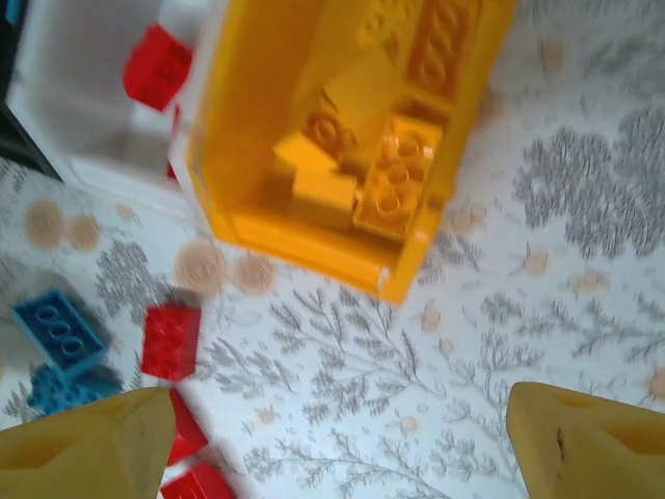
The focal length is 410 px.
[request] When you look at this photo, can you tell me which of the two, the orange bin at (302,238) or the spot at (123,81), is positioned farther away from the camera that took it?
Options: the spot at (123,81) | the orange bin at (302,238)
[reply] the spot at (123,81)
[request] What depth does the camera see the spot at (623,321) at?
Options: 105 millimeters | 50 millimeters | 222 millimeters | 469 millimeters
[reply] 222 millimeters
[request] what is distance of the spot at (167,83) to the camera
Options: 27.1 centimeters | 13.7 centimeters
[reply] 27.1 centimeters
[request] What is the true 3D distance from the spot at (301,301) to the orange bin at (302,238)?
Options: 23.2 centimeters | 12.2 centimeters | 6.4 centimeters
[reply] 6.4 centimeters
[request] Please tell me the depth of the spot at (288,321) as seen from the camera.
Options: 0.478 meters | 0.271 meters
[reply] 0.271 meters
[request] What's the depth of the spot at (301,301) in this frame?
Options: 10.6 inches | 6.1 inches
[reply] 10.6 inches
